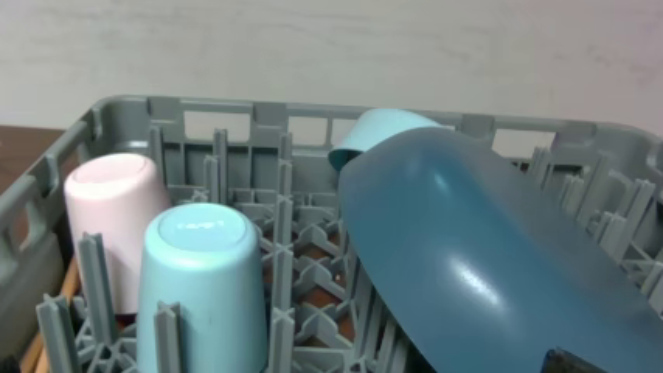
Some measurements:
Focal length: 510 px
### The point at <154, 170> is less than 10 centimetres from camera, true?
No.

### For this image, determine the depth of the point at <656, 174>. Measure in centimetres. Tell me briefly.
Approximately 45.5 centimetres.

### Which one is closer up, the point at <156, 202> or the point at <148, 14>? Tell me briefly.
The point at <156, 202>, it seems.

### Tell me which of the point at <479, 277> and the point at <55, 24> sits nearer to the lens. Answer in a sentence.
It's the point at <479, 277>.

